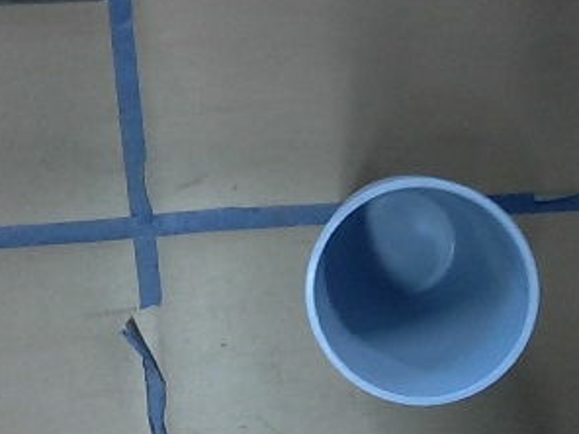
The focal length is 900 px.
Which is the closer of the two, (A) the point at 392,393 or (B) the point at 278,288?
(A) the point at 392,393

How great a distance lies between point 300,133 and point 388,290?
75mm

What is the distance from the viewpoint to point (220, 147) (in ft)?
1.231

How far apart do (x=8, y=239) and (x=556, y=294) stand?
0.756ft

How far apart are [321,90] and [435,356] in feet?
0.383

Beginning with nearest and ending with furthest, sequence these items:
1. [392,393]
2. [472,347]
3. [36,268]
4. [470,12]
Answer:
[392,393], [472,347], [470,12], [36,268]

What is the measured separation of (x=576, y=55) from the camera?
363 millimetres

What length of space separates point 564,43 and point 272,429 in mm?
203

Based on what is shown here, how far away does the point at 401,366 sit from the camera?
324 mm

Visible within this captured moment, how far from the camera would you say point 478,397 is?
0.384 m

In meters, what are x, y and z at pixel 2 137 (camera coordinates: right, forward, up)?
(-0.117, 0.379, 0.032)

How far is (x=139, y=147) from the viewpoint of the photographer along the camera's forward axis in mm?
377

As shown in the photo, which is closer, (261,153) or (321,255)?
(321,255)

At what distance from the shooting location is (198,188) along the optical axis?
0.378 meters

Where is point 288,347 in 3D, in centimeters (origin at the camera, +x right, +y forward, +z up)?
(0.0, 38.5, -5.5)

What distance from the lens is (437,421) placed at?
1.266 feet

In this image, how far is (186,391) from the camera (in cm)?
39.0

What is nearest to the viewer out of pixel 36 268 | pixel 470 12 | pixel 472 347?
pixel 472 347

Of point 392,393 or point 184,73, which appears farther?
point 184,73

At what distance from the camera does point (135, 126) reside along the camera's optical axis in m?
0.376

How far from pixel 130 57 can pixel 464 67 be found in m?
0.136

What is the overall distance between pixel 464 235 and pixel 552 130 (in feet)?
0.186

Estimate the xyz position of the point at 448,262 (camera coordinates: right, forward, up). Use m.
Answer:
(0.067, 0.376, -0.019)
